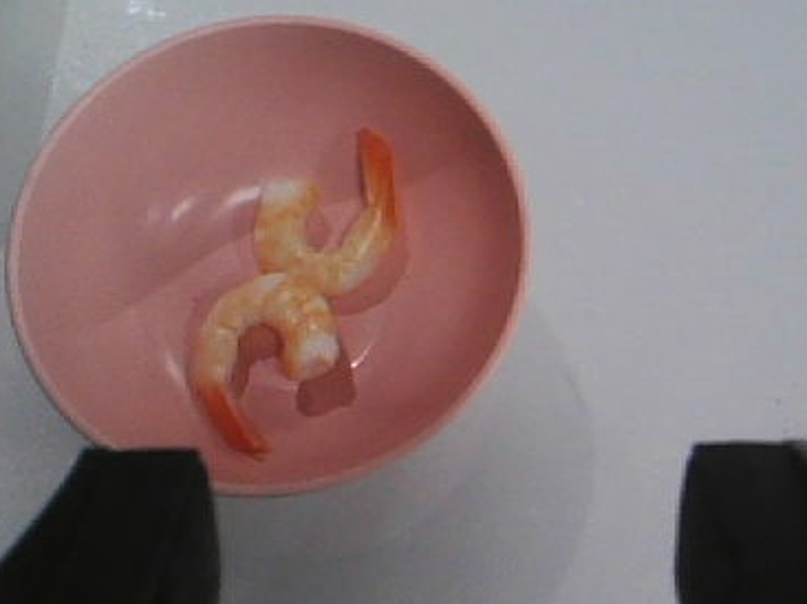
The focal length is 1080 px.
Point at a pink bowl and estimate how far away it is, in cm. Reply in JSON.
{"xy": [133, 219], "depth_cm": 31.8}
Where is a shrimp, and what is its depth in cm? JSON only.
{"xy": [338, 267], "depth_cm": 32.7}
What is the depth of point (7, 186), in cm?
35.3
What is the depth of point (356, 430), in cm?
30.1
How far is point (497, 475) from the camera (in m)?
0.318
